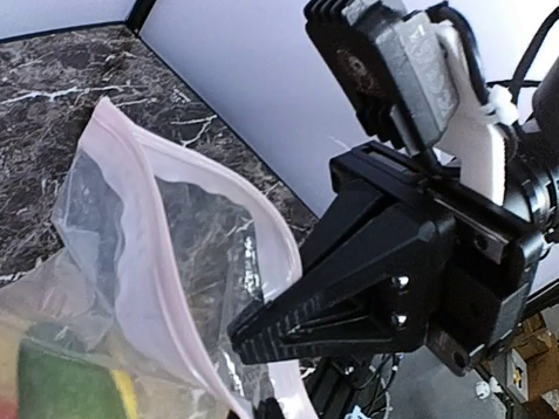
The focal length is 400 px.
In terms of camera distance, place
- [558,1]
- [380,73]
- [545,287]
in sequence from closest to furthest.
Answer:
[380,73]
[558,1]
[545,287]

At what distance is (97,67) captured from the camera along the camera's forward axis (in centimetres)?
61.6

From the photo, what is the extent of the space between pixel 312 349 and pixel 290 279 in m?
0.03

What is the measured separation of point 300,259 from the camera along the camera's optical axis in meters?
0.15

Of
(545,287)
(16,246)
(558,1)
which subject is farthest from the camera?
(545,287)

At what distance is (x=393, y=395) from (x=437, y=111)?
60.4 centimetres

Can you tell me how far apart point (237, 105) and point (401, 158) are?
66.8 centimetres

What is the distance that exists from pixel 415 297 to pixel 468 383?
2.576ft

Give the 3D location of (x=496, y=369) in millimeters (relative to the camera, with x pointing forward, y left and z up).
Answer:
(2477, -1585, -1149)

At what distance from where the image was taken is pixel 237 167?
0.69 m

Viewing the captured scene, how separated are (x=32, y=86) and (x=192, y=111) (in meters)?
0.29

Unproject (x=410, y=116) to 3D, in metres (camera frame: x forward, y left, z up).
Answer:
(0.110, -0.038, 0.026)

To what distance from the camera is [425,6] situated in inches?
22.59

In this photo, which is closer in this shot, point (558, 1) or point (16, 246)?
point (16, 246)

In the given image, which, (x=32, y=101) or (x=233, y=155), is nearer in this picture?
(x=32, y=101)

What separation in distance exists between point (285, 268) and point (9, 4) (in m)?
0.66

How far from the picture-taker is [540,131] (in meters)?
0.16

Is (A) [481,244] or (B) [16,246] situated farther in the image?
(B) [16,246]

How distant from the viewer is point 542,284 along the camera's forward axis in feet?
2.17

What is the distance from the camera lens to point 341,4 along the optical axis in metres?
0.10

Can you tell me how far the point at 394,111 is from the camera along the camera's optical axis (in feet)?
0.36

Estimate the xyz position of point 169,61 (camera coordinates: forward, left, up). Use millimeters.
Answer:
(820, 239, 326)

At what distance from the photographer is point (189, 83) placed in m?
0.82
